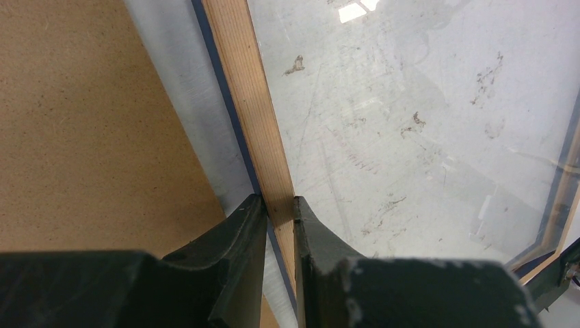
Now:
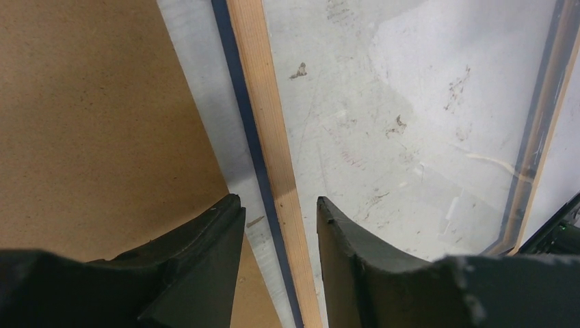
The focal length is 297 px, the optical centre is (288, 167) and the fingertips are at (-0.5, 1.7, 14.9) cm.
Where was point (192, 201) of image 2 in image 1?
[176, 212]
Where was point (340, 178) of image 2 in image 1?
[347, 183]
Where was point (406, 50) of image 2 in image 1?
[424, 38]
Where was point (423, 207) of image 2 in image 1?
[445, 212]
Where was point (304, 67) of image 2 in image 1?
[301, 61]
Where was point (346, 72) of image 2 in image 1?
[352, 64]
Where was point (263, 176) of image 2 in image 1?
[255, 182]
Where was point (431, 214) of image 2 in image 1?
[456, 221]
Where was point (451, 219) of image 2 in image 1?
[481, 223]
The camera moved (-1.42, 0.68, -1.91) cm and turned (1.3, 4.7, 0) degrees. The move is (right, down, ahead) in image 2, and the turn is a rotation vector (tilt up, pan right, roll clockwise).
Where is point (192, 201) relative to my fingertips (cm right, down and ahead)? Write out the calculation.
Same point in image 1: (176, 212)
Lens distortion: small
With the camera's turn undone = (176, 212) rotated by (-1.3, -4.7, 0) degrees = (147, 221)
Parallax in x = 147 - 192 = -45 px
Pixels from centre = 147 - 288 = -141 px
Depth = (focal length · move right - pixels from centre · move ahead) / parallax = (297 · (-1.42) - (-141) · (-1.91)) / (-45) = (-421.74 - 269.31) / (-45) = -691.05 / (-45) = 15.4 cm
Right of the camera = (x - centre x) · depth / focal length = (192 - 288) · 15.4 / 297 = -5.0 cm
Down from the camera = (y - centre y) · depth / focal length = (201 - 167) · 15.4 / 297 = 1.8 cm
From the fingertips = (right, down, depth) - fingertips = (-5.0, 1.8, 15.4) - (-0.5, 1.7, 14.9) = (-4.5, 0.1, 0.5) cm
Between the fingers? maybe
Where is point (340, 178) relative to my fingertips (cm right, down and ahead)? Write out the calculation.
Same point in image 1: (347, 183)
Lens distortion: small
With the camera's turn undone = (347, 183) rotated by (-1.3, -4.7, 0) degrees = (322, 190)
Parallax in x = 322 - 340 = -18 px
Pixels from centre = 322 - 288 = 34 px
Depth = (focal length · move right - pixels from centre · move ahead) / parallax = (297 · (-1.42) - 34 · (-1.91)) / (-18) = (-421.74 - (-64.94)) / (-18) = -356.8 / (-18) = 19.8 cm
Right of the camera = (x - centre x) · depth / focal length = (340 - 288) · 19.8 / 297 = 3.5 cm
Down from the camera = (y - centre y) · depth / focal length = (178 - 167) · 19.8 / 297 = 0.7 cm
From the fingertips = (right, down, depth) - fingertips = (3.5, 0.7, 19.8) - (-0.5, 1.7, 14.9) = (4.0, -1.0, 4.9) cm
Between the fingers? no
